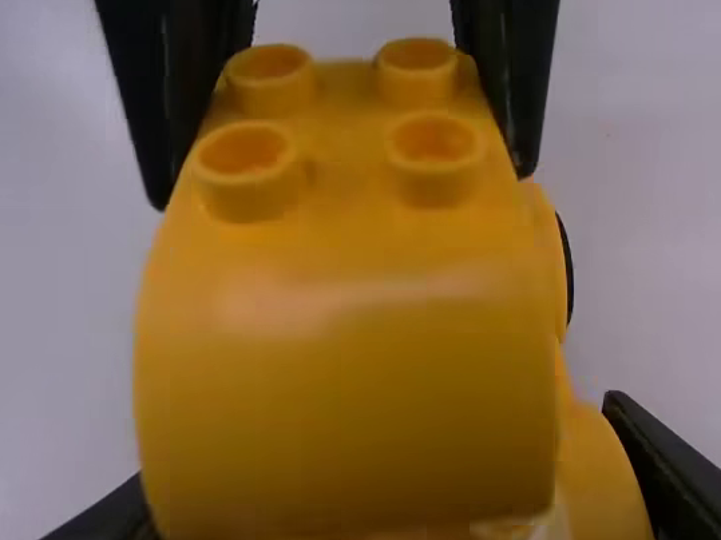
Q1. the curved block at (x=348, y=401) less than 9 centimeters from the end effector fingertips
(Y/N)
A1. Y.

